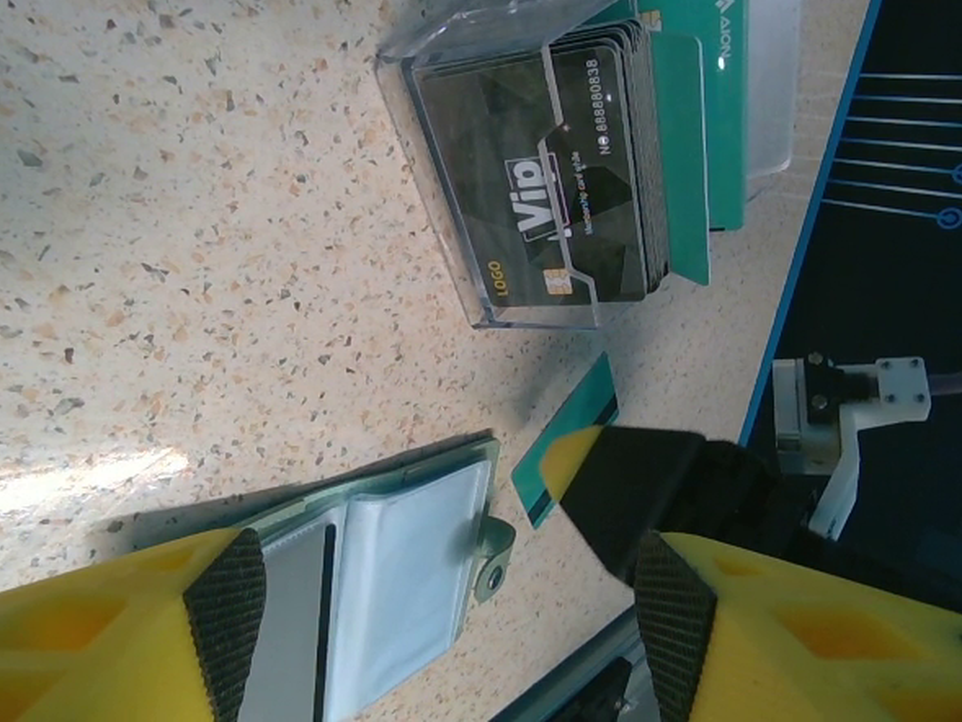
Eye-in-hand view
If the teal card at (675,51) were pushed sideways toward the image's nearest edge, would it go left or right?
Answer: right
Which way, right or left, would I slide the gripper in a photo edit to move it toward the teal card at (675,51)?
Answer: right
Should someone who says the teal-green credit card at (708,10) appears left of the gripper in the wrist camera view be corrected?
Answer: yes
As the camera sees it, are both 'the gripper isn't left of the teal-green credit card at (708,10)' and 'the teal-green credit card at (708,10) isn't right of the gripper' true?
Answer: no
